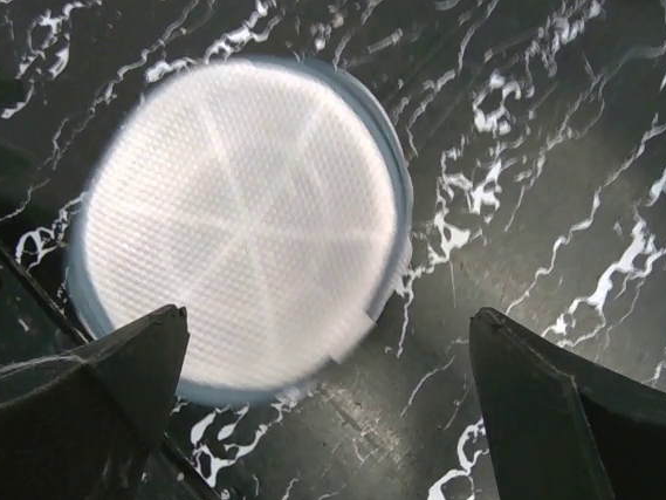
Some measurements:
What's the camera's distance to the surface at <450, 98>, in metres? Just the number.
0.35
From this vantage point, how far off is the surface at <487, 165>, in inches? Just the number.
13
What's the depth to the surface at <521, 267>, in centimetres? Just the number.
33
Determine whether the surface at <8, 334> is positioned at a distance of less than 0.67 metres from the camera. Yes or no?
yes
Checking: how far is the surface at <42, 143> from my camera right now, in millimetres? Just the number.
416
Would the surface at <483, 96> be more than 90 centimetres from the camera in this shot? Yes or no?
no
